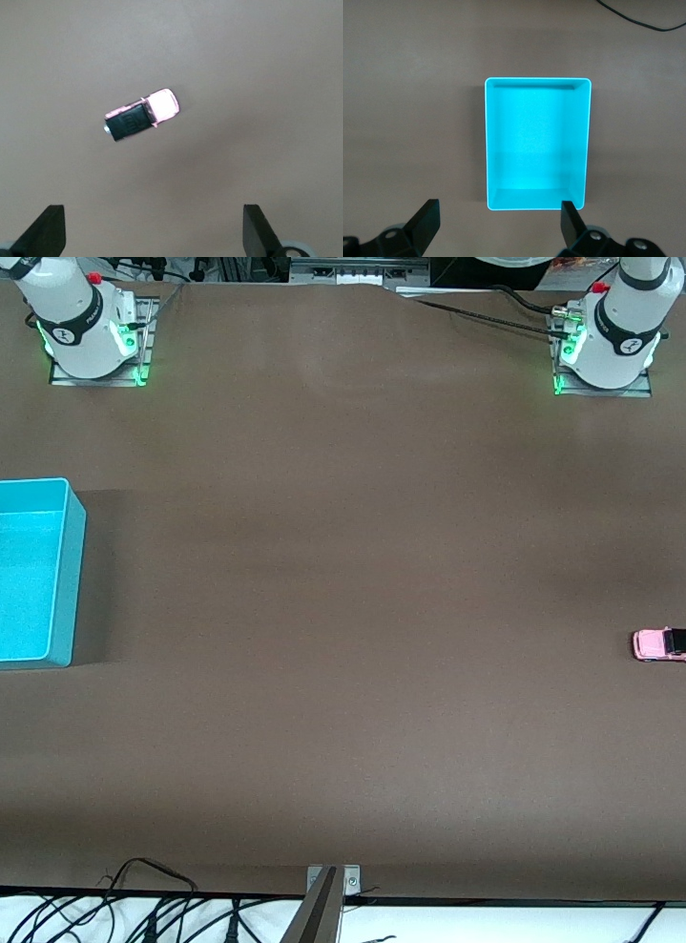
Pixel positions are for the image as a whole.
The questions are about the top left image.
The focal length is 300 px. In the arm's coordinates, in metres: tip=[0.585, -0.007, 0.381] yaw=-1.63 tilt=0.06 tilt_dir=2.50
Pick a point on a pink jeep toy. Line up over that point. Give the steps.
Pink jeep toy: pixel (142, 116)
Where the gripper would land: (175, 102)
Gap right in the picture ≈ -0.055 m
Gap up in the picture ≈ -0.018 m
Picture right, in the arm's axes = (cos(yaw), sin(yaw)) = (cos(-1.63), sin(-1.63)) = (-0.059, -0.998)
Picture up, in the arm's axes = (-sin(yaw), cos(yaw)) = (0.998, -0.059)
Move = gap right × picture right + gap up × picture up = -0.055 × (-0.059, -0.998) + (-0.018) × (0.998, -0.059) = (-0.015, 0.056) m
New position = tip + move = (0.585, -0.007) + (-0.015, 0.056) = (0.570, 0.049) m
Distance to move = √((-0.015)² + 0.056²) = 0.058 m
Lined up before moving (within 0.02 m)? 0.058 ≥ 0.02, so no
